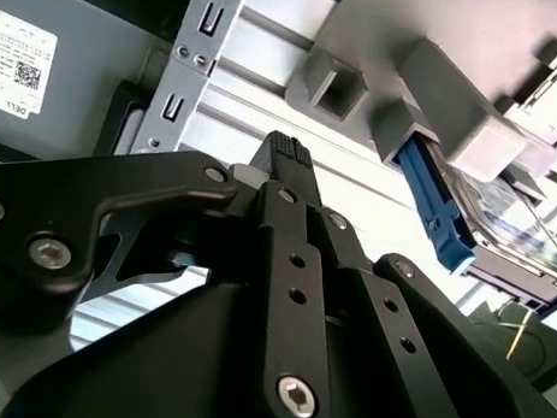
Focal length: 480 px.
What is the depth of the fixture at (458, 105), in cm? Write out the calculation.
Physical size ≈ 3.0 cm
Edges: (433, 130), (476, 89)
Size in pixels = √((476 − 433)² + (130 − 89)²) = 59 px
Distance = focal length × physical size / size in pixels = 480 × 3.0 / 59 = 24.4 cm
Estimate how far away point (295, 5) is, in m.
0.328
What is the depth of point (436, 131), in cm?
25.2
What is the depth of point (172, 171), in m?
0.107
